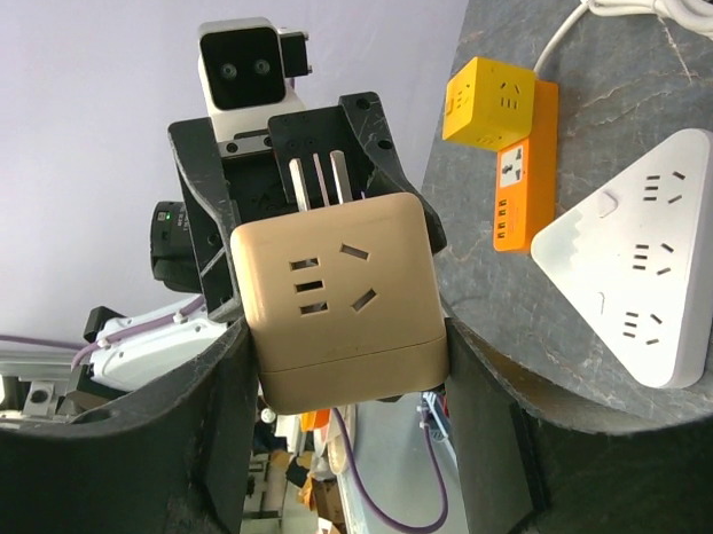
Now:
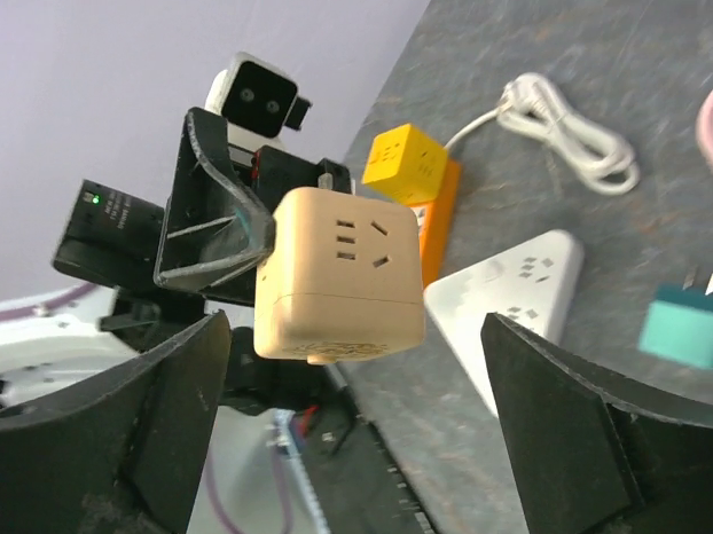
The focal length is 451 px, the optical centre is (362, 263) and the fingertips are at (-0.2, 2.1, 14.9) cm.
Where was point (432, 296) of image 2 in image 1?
[539, 249]
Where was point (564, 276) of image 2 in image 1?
[709, 188]
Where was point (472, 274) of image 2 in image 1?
[582, 213]
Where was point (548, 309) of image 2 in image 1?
[691, 237]
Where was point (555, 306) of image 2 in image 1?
[701, 230]
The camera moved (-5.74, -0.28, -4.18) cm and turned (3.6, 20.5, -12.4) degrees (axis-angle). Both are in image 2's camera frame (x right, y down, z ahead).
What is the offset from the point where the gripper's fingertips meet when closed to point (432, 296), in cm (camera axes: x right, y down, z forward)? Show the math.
Same point in image 1: (539, 249)
Lens distortion: small
Without the rotation = (539, 249) rotated by (-3.6, -20.5, 12.4) degrees = (367, 296)
Shift in x = 367 - 432 = -65 px
Pixels from centre = 367 - 362 = 5 px
Depth = (focal length * move right - pixels from centre * move ahead) / shift = (451 * (-5.74) - 5 * (-4.18)) / (-65) = (-2588.74 - (-20.9)) / (-65) = -2567.84 / (-65) = 39.5 cm
Right of the camera = (x - centre x) * depth / focal length = (432 - 362) * 39.5 / 451 = 6.1 cm
Down from the camera = (y - centre y) * depth / focal length = (296 - 263) * 39.5 / 451 = 2.9 cm
Offset = (right, down, depth) - fingertips = (6.1, 2.9, 39.5) - (-0.2, 2.1, 14.9) = (6.3, 0.8, 24.6) cm
If I closed now, would that point be between the fingertips? no
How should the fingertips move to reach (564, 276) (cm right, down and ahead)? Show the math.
Same point in image 1: (709, 188)
Lens distortion: small
Without the rotation = (709, 188) rotated by (-3.6, -20.5, 12.4) degrees = (504, 274)
Shift in x = 504 - 564 = -60 px
Pixels from centre = 504 - 362 = 142 px
Depth = (focal length * move right - pixels from centre * move ahead) / shift = (451 * (-5.74) - 142 * (-4.18)) / (-60) = (-2588.74 - (-593.56)) / (-60) = -1995.18 / (-60) = 33.3 cm
Right of the camera: about 15.1 cm
Down from the camera: about 1.0 cm
Offset = (right, down, depth) - fingertips = (15.1, 1.0, 33.3) - (-0.2, 2.1, 14.9) = (15.3, -1.1, 18.4) cm
If I closed now, would that point be between the fingertips? no
